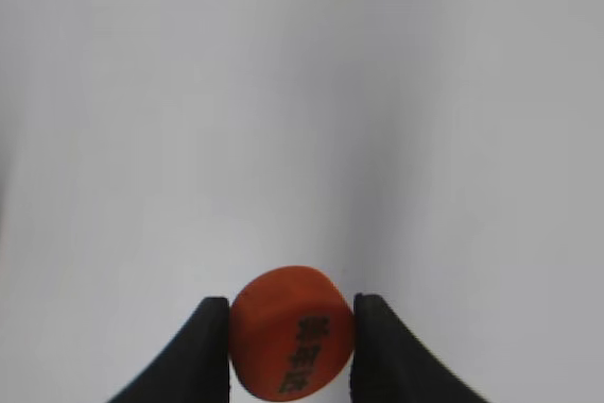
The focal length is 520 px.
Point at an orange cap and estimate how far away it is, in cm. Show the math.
Pixel: (292, 326)
Endpoints: (232, 361), (346, 304)
Apparent size = √((346 − 232)² + (361 − 304)²) = 127 px
Real size ≈ 2.7 cm
Distance = focal length × real size ÷ apparent size = 520 × 2.7 ÷ 127 = 11.1 cm
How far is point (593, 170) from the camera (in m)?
0.37
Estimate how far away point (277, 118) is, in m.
0.35
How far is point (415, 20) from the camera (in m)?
0.36
